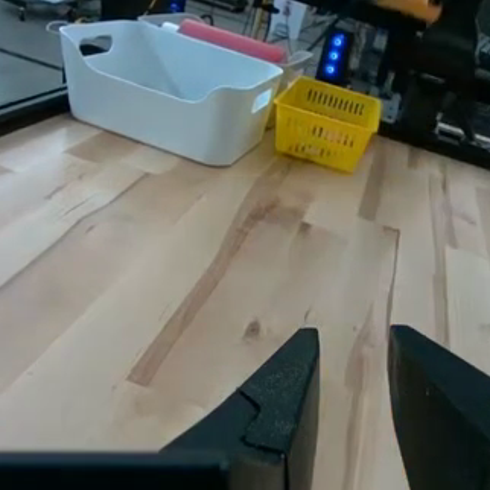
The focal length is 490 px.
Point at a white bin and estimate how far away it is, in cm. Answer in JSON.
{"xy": [198, 79], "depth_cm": 57.3}
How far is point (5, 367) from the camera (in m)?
0.241
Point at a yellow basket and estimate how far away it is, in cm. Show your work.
Position in the image: (315, 134)
Edge pixels: (277, 110), (371, 137)
Size in pixels = √((371 - 277)² + (137 - 110)²) = 98 px
Actual size ≈ 10.3 cm
Depth = focal length · actual size / size in pixels = 490 · 10.3 / 98 = 51.5 cm
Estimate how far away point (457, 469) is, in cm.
6.8
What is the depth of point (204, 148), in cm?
47.0
